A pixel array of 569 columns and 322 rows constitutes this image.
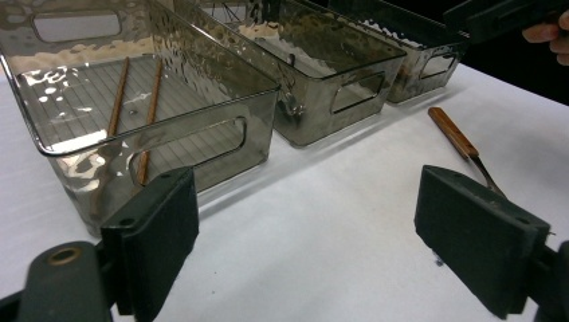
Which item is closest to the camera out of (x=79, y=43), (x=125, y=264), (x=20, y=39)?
(x=125, y=264)

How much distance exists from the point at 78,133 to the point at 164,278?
0.250 meters

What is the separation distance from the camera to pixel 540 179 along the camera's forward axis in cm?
31.1

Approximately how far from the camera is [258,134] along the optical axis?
0.237 metres

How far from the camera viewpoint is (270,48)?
47.3cm

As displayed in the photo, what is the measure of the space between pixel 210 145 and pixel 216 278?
12.9 cm

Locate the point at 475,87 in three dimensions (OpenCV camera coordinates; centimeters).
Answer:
(31.3, -12.1, 47.4)

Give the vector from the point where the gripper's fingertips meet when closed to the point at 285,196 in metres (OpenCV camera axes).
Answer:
(-0.009, 0.022, 0.128)

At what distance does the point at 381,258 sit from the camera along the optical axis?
21.1 centimetres

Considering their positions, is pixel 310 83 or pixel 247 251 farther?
pixel 310 83

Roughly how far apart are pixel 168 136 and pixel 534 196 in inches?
13.52

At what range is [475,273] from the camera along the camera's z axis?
0.249 ft

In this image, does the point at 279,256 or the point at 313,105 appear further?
the point at 313,105

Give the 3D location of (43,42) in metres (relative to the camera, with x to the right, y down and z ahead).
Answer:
(-0.266, -0.132, 0.319)

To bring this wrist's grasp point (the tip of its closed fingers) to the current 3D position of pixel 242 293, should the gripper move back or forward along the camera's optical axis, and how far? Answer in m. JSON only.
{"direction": "forward", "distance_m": 0.065}

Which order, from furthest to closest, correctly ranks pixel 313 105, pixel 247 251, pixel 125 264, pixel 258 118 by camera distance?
pixel 313 105
pixel 258 118
pixel 247 251
pixel 125 264

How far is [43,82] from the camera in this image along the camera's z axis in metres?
0.309

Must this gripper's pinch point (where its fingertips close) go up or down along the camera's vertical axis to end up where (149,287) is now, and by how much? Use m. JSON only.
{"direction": "down", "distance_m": 0.020}

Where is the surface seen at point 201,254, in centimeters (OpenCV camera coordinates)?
(-5.5, 6.2, 19.3)

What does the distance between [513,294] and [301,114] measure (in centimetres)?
21.5

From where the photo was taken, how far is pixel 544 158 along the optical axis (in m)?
0.342

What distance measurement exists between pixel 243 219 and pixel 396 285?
116 mm

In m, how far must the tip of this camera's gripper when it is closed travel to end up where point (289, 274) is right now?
0.103

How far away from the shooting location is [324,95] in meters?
0.257

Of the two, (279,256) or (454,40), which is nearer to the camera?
(279,256)

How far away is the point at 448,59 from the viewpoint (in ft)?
1.314

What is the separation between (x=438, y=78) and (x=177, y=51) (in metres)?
0.355
